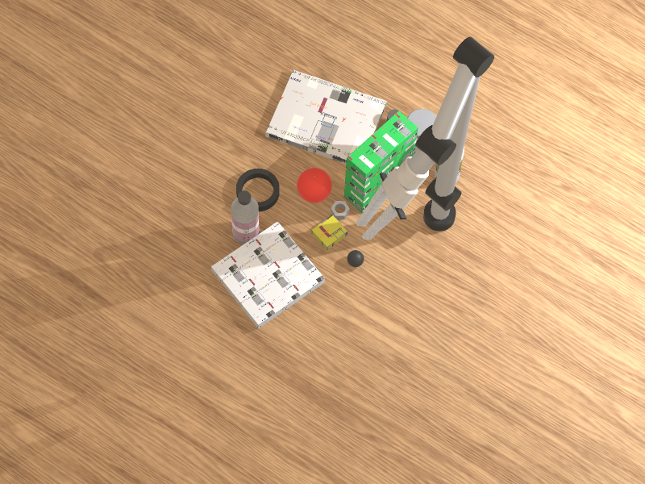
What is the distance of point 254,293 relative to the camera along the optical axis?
439.3cm

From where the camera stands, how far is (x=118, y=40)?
4693mm

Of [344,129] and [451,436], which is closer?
[451,436]

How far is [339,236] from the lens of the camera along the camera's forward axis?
445.9cm

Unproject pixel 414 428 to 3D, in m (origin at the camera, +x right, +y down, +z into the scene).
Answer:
(0.207, 0.419, 4.291)

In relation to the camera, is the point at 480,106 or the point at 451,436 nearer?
the point at 451,436

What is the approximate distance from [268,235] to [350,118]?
36.6cm

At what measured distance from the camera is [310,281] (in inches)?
173.53

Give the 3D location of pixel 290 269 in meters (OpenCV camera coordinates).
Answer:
(-0.074, 0.064, 4.419)

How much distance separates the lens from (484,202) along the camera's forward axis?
14.859ft

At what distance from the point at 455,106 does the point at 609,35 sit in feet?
3.26

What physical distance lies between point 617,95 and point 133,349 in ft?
4.37

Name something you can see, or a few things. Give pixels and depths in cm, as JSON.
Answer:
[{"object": "ball", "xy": [355, 258], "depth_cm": 442.0}]

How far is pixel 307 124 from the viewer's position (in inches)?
180.33

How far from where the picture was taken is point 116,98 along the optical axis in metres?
4.63

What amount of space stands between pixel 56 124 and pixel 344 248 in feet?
2.50

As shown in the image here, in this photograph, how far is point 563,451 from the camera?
4276 mm
